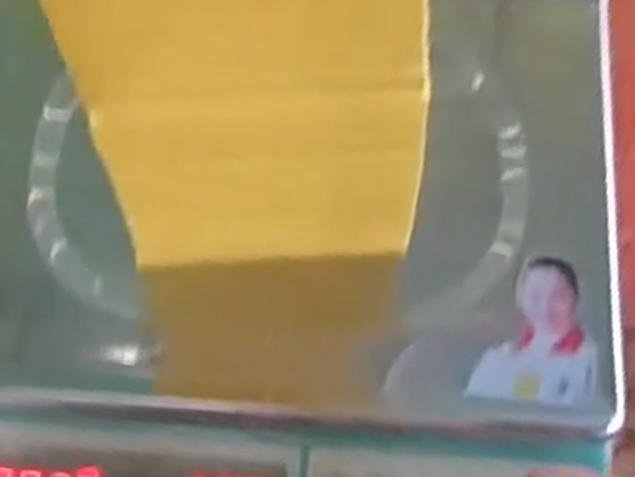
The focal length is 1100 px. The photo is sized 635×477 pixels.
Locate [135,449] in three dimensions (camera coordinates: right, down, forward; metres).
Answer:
(-0.080, 0.092, 0.471)

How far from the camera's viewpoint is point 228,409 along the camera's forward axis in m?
0.468

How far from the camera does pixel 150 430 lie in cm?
47.3

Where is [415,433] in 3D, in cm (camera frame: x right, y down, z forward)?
(4.0, 8.2, 45.7)

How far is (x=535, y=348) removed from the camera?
0.459 metres

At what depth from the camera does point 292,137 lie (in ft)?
1.276

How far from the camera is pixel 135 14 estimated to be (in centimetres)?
33.5

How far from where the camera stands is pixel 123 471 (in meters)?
0.470

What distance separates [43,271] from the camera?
0.483 metres

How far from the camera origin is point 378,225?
0.439 meters

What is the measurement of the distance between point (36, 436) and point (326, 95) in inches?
8.14

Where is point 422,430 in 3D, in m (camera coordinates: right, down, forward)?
(0.043, 0.080, 0.456)

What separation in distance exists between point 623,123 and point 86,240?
0.309 meters

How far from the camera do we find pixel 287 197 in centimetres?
41.8
